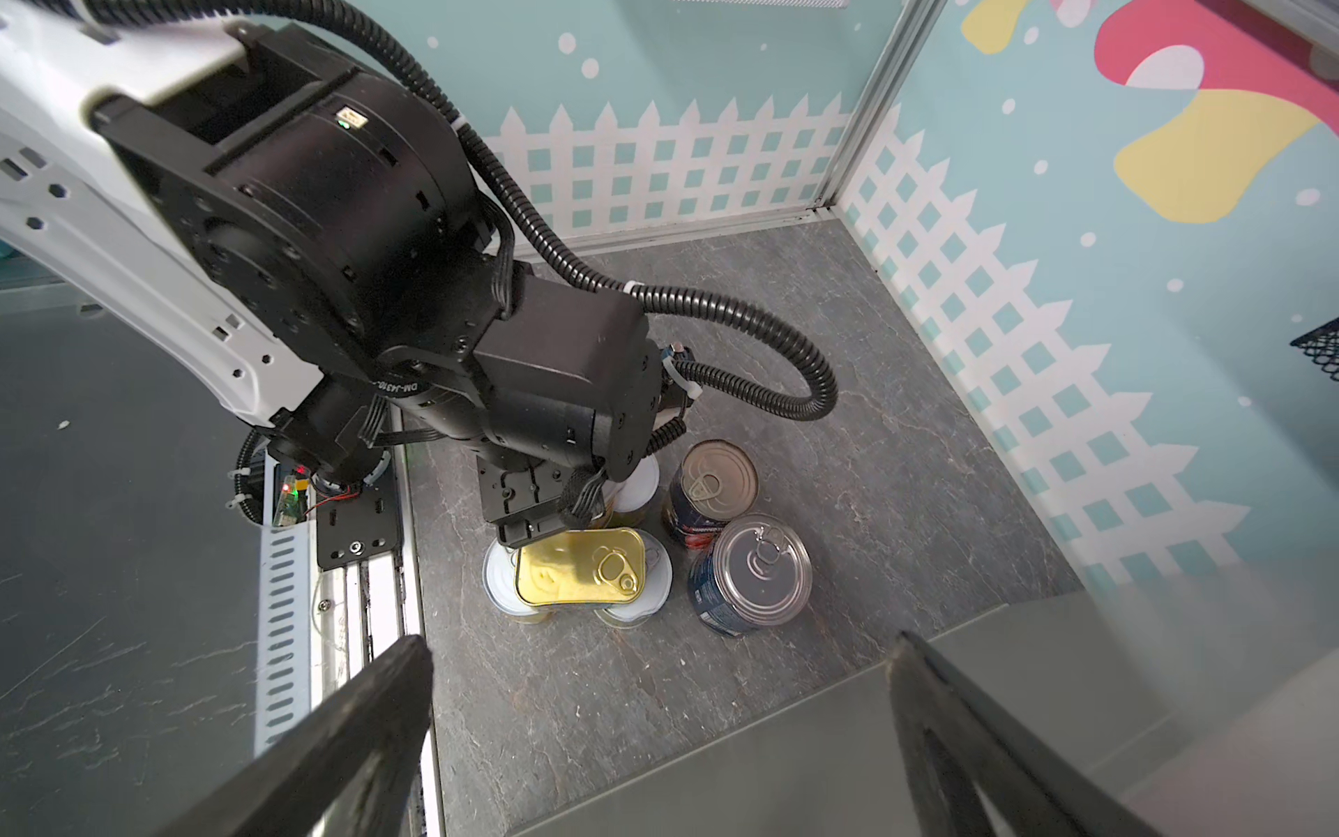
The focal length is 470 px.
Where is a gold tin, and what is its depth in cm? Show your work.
Location: (579, 568)
Endpoints: (517, 570), (645, 565)
Size in the image = √((645 − 517)² + (570 − 565)²) = 128 px
Physical size ≈ 9.9 cm
Depth = focal length × physical size / size in the image = 470 × 9.9 / 128 = 36.4 cm
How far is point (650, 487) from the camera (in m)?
0.461
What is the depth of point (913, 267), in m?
0.729
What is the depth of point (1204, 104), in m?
0.420
